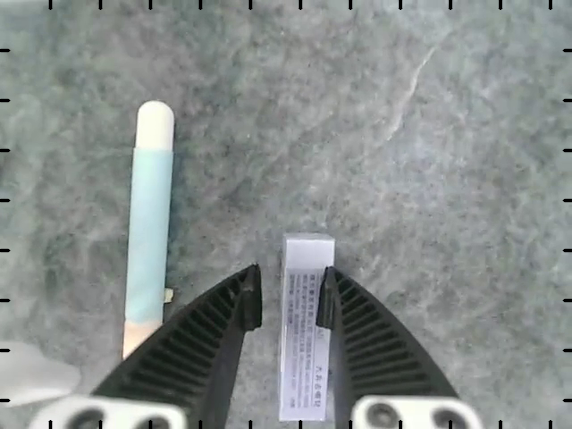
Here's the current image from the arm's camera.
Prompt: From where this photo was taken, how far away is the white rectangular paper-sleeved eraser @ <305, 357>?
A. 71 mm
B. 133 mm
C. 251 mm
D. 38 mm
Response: B.

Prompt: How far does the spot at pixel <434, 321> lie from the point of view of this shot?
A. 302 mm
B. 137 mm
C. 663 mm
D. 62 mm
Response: B.

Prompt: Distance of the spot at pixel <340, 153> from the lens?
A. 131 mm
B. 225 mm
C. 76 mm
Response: A.

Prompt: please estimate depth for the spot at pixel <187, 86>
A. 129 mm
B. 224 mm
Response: A.

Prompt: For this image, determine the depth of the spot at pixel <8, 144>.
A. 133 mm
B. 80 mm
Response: A.

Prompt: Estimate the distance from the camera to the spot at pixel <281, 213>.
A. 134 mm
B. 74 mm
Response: A.

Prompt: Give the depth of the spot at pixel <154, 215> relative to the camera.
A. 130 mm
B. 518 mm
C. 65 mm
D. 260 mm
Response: A.

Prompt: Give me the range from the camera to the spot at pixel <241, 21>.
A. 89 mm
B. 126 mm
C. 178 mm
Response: B.

